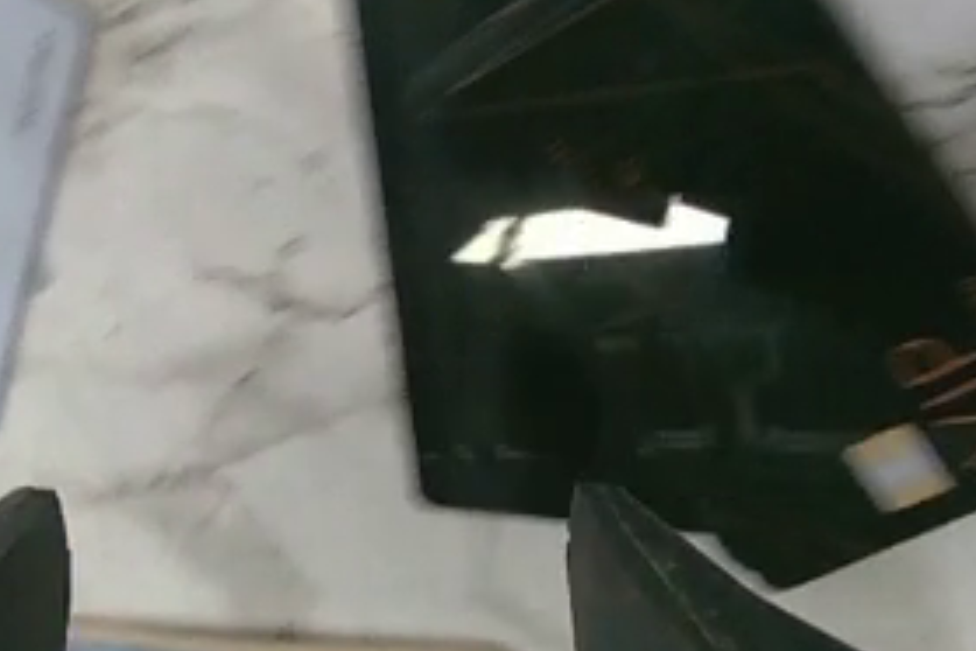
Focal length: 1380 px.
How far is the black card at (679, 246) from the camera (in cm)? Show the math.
True size ≈ 7.7 cm
Opposite edges: (405, 325), (940, 173)
Size in pixels = √((940 − 405)² + (325 − 173)²) = 556 px
Depth = focal length × true size / size in pixels = 1380 × 7.7 / 556 = 19.1 cm
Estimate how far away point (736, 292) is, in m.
0.18
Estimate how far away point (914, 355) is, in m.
0.18
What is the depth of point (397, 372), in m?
0.21
